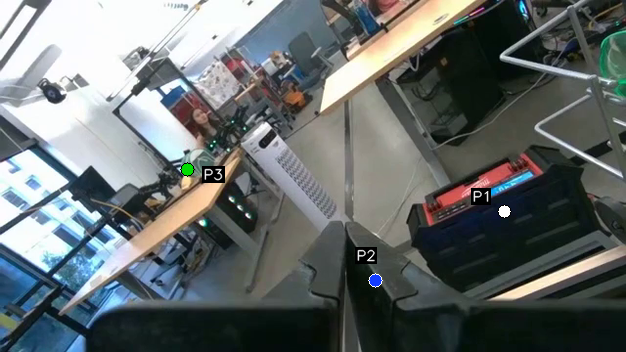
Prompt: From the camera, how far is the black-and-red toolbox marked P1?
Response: 99 centimetres

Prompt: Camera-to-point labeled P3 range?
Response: 304 centimetres

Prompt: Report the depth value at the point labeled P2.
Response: 7 centimetres

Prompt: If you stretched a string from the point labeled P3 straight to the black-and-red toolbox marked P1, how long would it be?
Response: 275 centimetres

